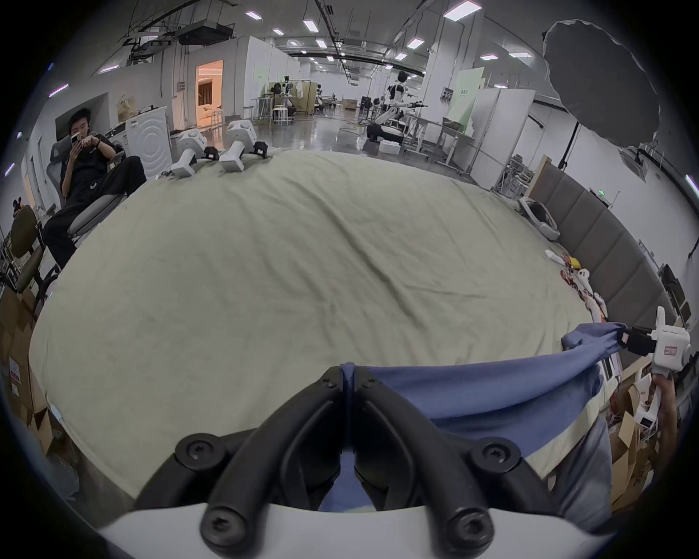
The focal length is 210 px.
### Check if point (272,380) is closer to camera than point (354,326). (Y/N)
Y.

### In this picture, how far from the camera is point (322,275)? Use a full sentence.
Point (322,275) has a depth from the camera of 31.0 centimetres.

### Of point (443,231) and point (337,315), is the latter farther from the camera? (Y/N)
N.

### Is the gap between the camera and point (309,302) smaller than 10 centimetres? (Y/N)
N.

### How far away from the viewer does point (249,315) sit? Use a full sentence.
The camera is separated from point (249,315) by 24.6 centimetres.

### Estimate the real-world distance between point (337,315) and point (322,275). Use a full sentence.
The direct distance between point (337,315) and point (322,275) works out to 7.2 centimetres.

